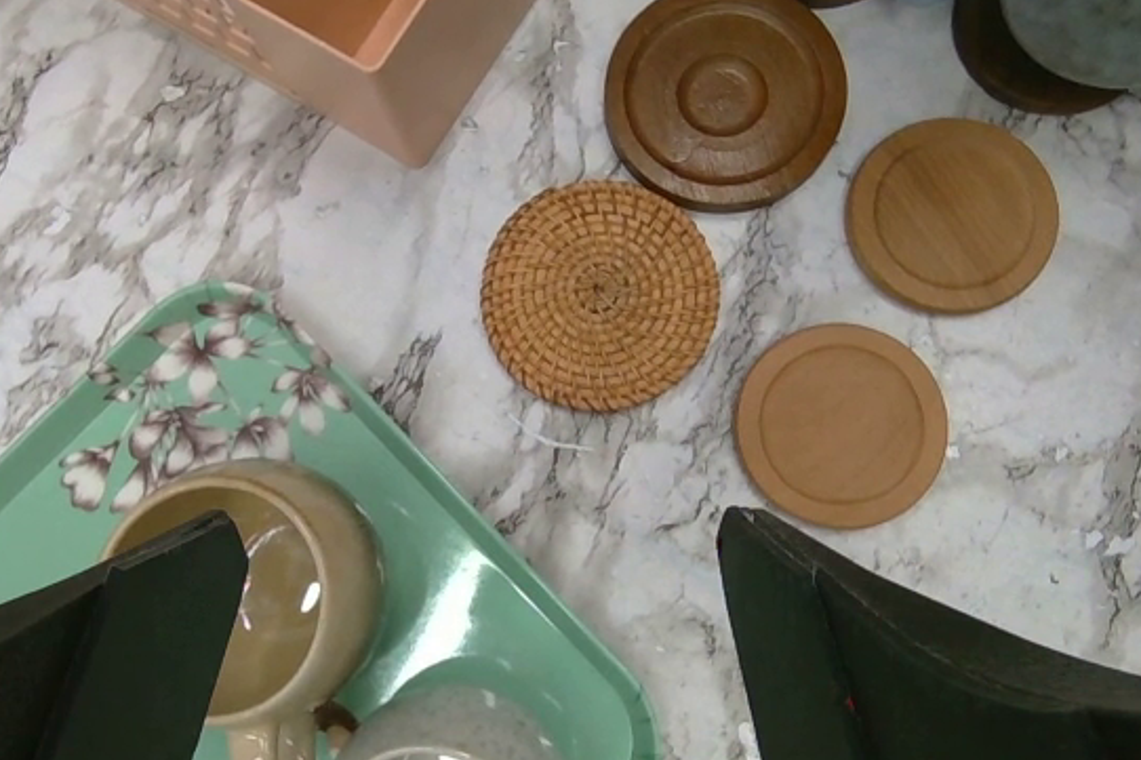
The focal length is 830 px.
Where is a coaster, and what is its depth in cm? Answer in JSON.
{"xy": [603, 293], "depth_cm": 37.3}
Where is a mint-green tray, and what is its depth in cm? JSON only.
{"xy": [219, 377], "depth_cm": 38.4}
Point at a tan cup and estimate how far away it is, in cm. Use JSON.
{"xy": [323, 624], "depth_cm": 27.7}
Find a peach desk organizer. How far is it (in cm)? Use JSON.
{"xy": [377, 15], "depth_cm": 39.8}
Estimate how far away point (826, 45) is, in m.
0.372
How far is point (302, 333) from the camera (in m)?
0.369
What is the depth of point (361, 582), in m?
0.299
